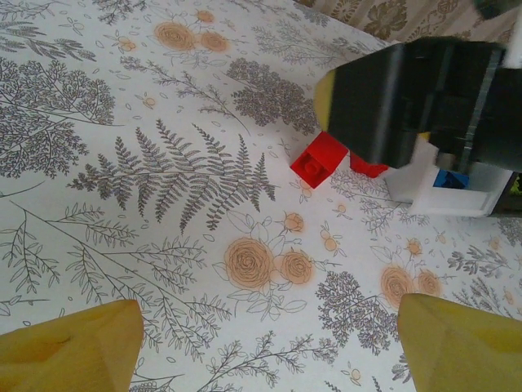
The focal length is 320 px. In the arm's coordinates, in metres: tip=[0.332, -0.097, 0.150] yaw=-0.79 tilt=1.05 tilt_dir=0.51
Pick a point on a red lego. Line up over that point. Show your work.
Red lego: at (320, 158)
Spot straight below the gripper: (181, 352)
Gap right in the picture ~ 0.095 m
Gap up in the picture ~ 0.155 m
Picture right, in the arm's axes = (cos(yaw), sin(yaw)) = (cos(-0.79), sin(-0.79)) = (0.704, -0.710)
Picture up, in the arm's axes = (-sin(yaw), cos(yaw)) = (0.710, 0.704)
Move = gap right * picture right + gap up * picture up = 0.095 * (0.704, -0.710) + 0.155 * (0.710, 0.704) = (0.177, 0.042) m
Target = tip + move = (0.332, -0.097) + (0.177, 0.042) = (0.509, -0.055) m
Length of the move = sqrt(0.177**2 + 0.042**2) = 0.182 m
Already lined up (within 0.02 m)? 0.182 >= 0.02, so no
